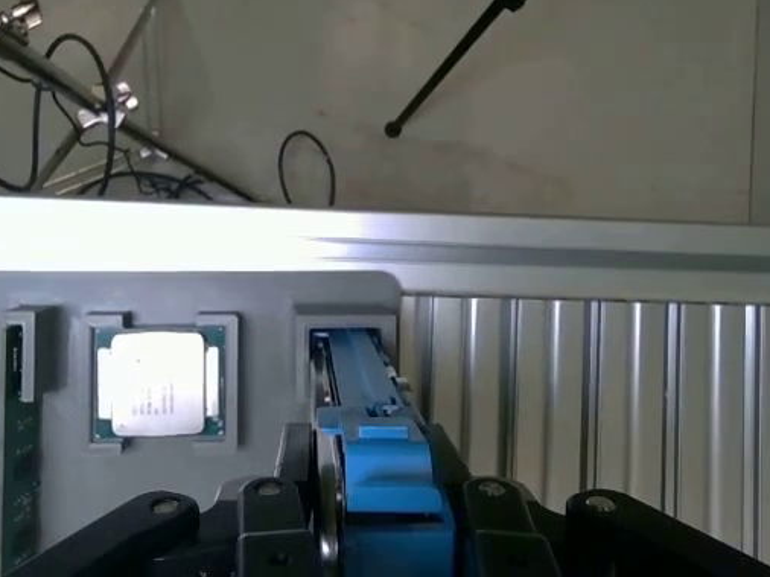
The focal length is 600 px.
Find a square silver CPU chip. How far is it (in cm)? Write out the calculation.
Position in the image: (151, 376)
Edges: (98, 383), (204, 383)
Size in the image = 204 − 98 = 106 px
True size ≈ 4.3 cm
Distance = focal length × true size / size in the image = 600 × 4.3 / 106 = 24.3 cm
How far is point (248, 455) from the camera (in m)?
0.248
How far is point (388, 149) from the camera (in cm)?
113.7
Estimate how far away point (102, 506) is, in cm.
24.3
